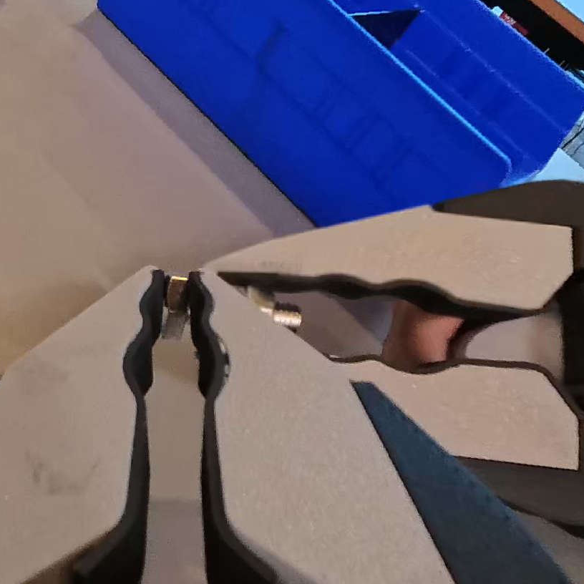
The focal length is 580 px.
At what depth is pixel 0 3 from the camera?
331 mm

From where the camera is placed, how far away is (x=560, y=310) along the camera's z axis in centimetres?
19.2

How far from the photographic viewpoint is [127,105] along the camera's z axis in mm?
337

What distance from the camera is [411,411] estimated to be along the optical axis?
0.507 ft

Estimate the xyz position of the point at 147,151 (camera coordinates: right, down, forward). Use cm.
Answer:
(-8.6, -7.9, 32.2)

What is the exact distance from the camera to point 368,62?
30.3cm

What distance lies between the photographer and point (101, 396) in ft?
0.285

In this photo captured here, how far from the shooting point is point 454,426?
15.7 cm

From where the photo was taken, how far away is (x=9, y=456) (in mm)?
73

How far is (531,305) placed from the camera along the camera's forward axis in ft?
0.566
